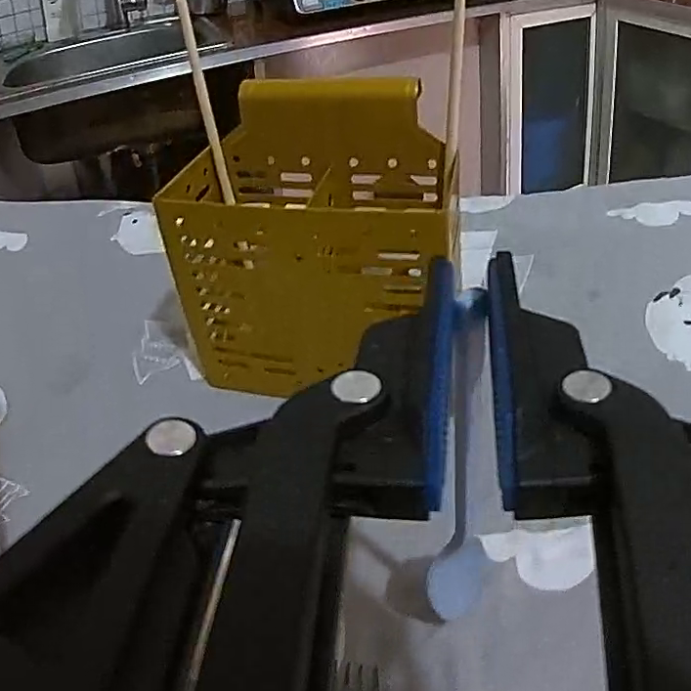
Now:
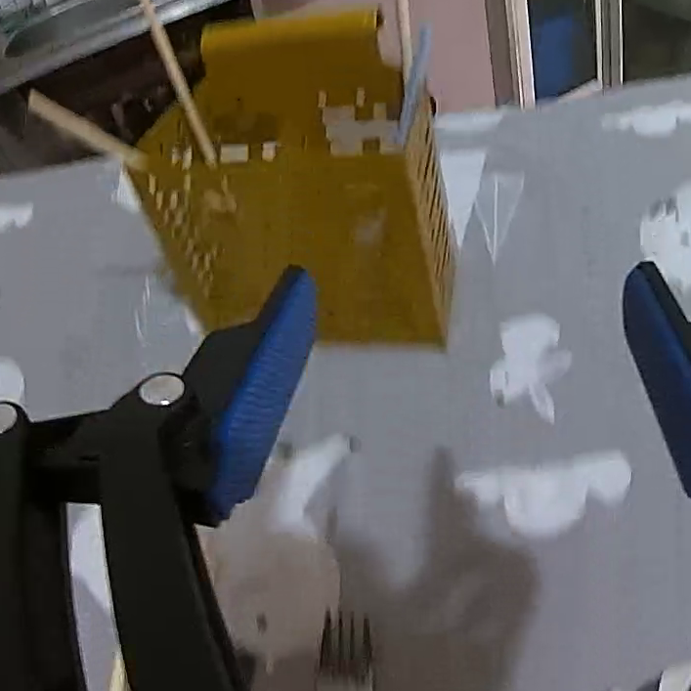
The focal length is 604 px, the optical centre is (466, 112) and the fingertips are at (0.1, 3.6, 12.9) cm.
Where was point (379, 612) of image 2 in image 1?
[385, 664]
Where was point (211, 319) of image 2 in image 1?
[213, 368]
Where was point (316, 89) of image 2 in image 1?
[347, 153]
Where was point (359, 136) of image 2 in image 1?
[385, 203]
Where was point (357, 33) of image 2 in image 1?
[397, 98]
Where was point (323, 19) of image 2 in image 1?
[362, 81]
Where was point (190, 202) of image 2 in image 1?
[211, 250]
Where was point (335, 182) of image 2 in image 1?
[359, 245]
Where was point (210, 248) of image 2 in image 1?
[223, 298]
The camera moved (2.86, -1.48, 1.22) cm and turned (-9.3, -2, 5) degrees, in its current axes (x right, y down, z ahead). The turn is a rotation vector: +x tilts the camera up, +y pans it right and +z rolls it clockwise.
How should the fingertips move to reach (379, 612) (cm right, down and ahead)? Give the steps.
In image 1: (385, 664)
Lens distortion: too large to triangulate
Depth by eye ≈ 18.3 cm
Right of the camera ≈ -3.6 cm
Down from the camera ≈ 20.7 cm
Offset = (right, down, depth) − fingertips = (-3.6, 20.7, 18.3) − (0.1, 3.6, 12.9) = (-3.7, 17.1, 5.4) cm
Would closing now pinch that exact spot? no
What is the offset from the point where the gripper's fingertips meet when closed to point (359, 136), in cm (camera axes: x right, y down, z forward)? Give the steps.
In image 1: (385, 203)
Lens distortion: small
Without the rotation = (385, 203) rotated by (9.3, 2, -5) degrees = (411, 110)
Shift in x = 411 − 359 = 52 px
Pixels from centre = 411 − 466 = -55 px
Depth = (focal length × move right − pixels from centre × move ahead) / shift = (604 × 2.86 − (-55) × 1.22) / 52 = (1727.44 − (-67.1)) / 52 = 1794.54 / 52 = 34.5 cm
Right of the camera = (x − centre x) × depth / focal length = (359 − 466) × 34.5 / 604 = -6.1 cm
Down from the camera = (y − centre y) × depth / focal length = (136 − 112) × 34.5 / 604 = 1.4 cm
Offset = (right, down, depth) − fingertips = (-6.1, 1.4, 34.5) − (0.1, 3.6, 12.9) = (-6.2, -2.2, 21.6) cm
Would closing now pinch that exact spot? no
